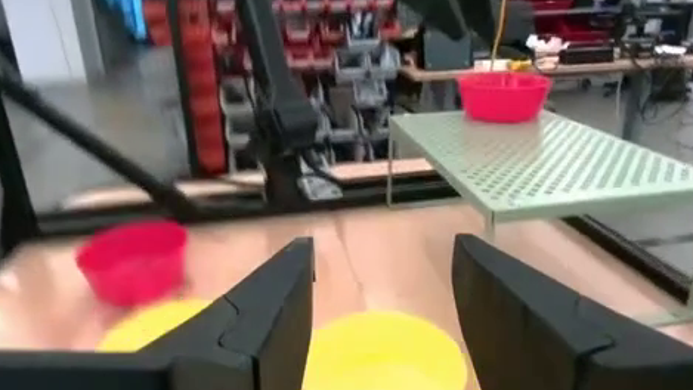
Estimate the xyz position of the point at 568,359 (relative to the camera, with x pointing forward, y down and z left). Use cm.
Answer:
(6.4, 2.1, -2.9)

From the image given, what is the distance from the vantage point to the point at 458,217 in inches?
26.39

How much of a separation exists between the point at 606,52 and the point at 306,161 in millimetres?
2382

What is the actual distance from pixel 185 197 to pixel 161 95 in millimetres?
2150

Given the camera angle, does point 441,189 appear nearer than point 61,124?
No

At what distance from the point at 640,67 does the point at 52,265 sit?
274.6cm

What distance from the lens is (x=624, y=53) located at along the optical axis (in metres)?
2.518

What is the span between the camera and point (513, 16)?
303.4cm

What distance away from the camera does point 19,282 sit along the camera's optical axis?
21.41 inches

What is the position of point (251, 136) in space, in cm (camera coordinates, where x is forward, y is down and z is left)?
(69.4, -8.6, 13.9)

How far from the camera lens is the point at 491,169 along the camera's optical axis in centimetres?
45.4

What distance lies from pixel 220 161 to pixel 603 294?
2.336 meters

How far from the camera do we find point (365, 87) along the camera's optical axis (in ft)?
7.377

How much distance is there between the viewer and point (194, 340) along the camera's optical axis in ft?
0.199

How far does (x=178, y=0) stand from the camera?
228.8 cm

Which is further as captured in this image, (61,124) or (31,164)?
(31,164)

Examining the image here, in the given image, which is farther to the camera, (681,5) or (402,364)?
(681,5)
